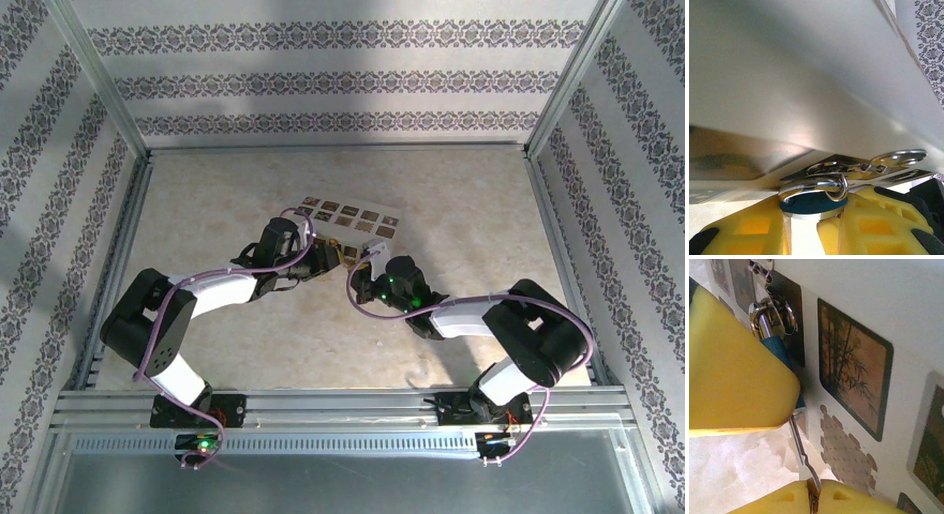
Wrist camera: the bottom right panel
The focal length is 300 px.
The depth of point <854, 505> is 75 mm.
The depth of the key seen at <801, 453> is 93 mm.
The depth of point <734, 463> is 210 mm.
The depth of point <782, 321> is 96 mm.
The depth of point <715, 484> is 205 mm.
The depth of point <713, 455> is 221 mm.
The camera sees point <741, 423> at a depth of 78 mm.
